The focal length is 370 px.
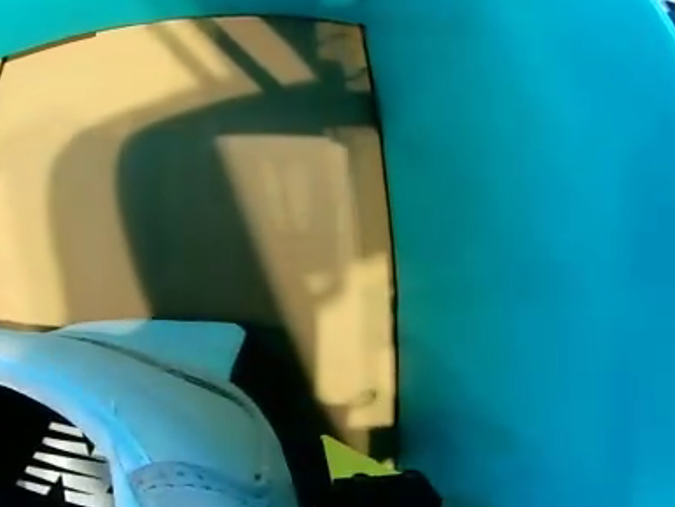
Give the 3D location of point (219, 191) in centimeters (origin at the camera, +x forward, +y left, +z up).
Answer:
(14.7, 4.8, 2.7)

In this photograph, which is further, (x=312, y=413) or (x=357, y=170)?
(x=357, y=170)

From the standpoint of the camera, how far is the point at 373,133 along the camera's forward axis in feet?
0.550

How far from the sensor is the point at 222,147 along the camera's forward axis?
0.495 feet

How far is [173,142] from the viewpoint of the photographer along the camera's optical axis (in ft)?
0.481

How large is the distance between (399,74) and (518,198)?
89 mm

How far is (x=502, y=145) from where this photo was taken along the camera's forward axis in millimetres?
86

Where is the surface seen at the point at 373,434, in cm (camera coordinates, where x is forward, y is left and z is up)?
(14.4, -1.7, -7.6)

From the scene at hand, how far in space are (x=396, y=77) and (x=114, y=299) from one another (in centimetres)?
15.0

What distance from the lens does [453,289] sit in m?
0.112

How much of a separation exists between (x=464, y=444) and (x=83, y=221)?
0.558 ft

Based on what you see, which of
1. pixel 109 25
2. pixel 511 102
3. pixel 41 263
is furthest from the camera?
pixel 109 25

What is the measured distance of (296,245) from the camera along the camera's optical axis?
14.9cm

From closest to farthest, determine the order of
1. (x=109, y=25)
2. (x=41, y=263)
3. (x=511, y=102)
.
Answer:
(x=511, y=102), (x=41, y=263), (x=109, y=25)

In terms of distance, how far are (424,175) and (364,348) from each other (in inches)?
2.87

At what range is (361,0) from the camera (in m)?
0.161

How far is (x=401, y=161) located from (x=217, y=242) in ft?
0.268

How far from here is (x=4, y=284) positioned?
118mm

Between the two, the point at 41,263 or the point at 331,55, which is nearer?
the point at 41,263

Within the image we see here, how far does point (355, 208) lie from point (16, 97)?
19.3cm

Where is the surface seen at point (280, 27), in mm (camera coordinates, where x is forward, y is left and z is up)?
(168, 26, 121)

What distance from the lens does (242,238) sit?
146mm
